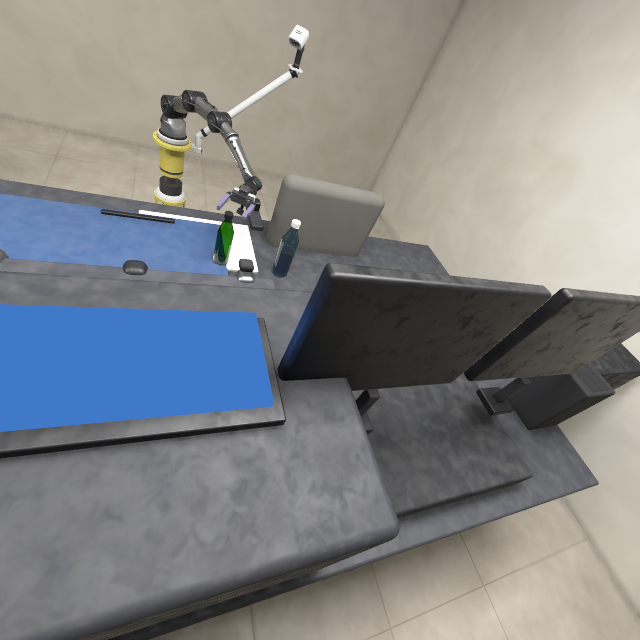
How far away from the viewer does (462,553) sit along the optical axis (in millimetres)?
1684

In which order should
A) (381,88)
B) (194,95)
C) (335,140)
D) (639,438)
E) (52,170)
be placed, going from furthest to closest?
(335,140) → (381,88) → (52,170) → (639,438) → (194,95)

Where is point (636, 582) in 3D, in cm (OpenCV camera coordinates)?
(169.7, 140.7, 179.8)

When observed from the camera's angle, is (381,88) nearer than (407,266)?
No

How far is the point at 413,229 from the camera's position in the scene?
345.7 cm

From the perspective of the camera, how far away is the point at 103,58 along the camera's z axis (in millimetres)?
2599

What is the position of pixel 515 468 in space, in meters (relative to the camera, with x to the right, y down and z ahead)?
(0.631, 0.479, 1.082)

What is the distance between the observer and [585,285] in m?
2.045

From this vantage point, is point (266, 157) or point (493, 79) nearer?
point (493, 79)

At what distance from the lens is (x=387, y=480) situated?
2.959 ft

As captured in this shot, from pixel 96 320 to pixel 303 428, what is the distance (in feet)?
1.274

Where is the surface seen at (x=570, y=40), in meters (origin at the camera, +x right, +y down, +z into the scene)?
(1.608, -1.794, 2.153)

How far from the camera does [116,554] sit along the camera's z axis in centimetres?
39.7

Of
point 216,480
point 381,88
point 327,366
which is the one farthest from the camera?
point 381,88

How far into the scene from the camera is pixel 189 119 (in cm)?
306.5

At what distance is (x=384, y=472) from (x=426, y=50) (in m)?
3.783

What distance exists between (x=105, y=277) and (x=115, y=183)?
251.2 cm

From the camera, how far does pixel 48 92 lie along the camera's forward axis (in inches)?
104.97

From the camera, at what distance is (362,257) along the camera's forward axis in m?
1.762

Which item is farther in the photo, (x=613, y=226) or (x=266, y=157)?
(x=266, y=157)

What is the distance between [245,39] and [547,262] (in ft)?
9.517

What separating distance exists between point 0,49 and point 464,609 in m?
4.496

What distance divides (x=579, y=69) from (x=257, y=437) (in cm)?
291.7
